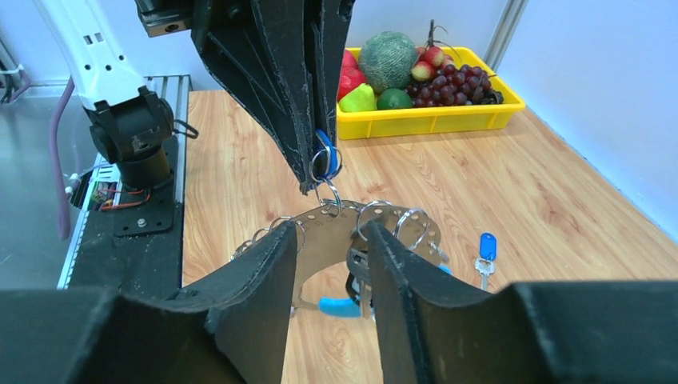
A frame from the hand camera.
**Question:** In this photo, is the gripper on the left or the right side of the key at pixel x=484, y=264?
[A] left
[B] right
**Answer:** [A] left

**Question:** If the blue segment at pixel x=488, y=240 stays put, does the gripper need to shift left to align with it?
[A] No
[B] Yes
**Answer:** [A] No

